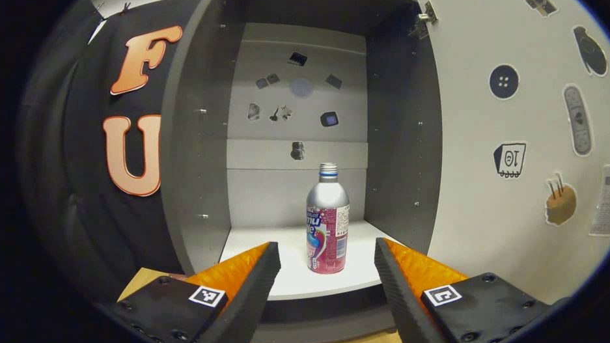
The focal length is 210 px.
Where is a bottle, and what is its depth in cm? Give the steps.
Location: (326, 205)
Opposite edges: (306, 218), (348, 218)
Apparent size = 348 - 306 = 42 px
Real size ≈ 5.7 cm
Distance = focal length · real size / apparent size = 210 · 5.7 / 42 = 28.5 cm
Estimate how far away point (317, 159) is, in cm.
47.8
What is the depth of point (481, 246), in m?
0.176
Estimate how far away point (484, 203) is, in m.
0.190
